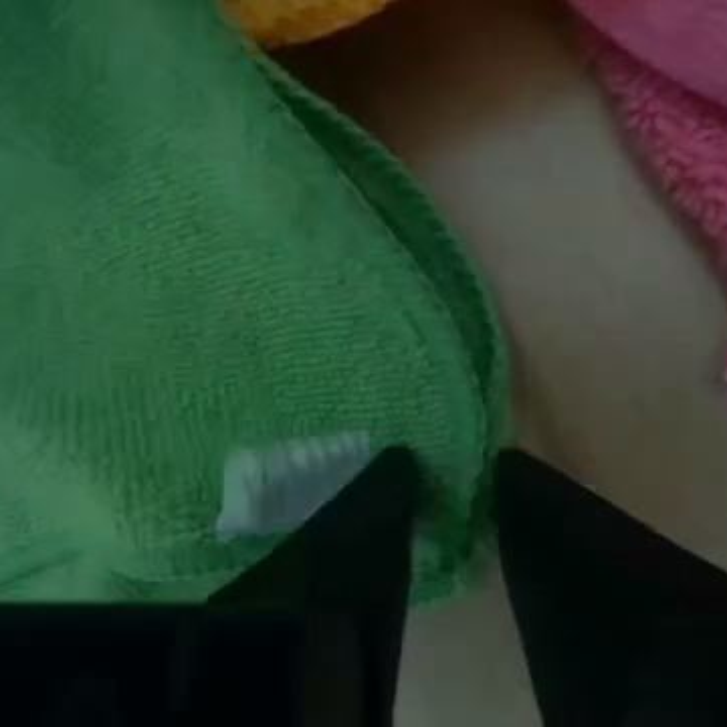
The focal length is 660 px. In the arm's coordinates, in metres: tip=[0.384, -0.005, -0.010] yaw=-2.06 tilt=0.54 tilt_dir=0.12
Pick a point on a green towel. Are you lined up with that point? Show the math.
Green towel: pixel (112, 273)
Going straight down, the gripper lands at: (467, 483)
Gap right in the image ≈ -0.063 m
Gap up in the image ≈ 0.038 m
Image right, in the arm's axes = (cos(yaw), sin(yaw)) = (cos(-2.06), sin(-2.06)) = (-0.470, -0.883)
Image up, in the arm's axes = (-sin(yaw), cos(yaw)) = (0.883, -0.470)
Move = gap right × image right + gap up × image up = -0.063 × (-0.470, -0.883) + 0.038 × (0.883, -0.470) = (0.063, 0.038) m
Goal = tip + move = (0.384, -0.005) + (0.063, 0.038) = (0.447, 0.033) m
Distance to move = √(0.063² + 0.038²) = 0.074 m
Lined up (within 0.02 m)? 0.074 ≥ 0.02, so no
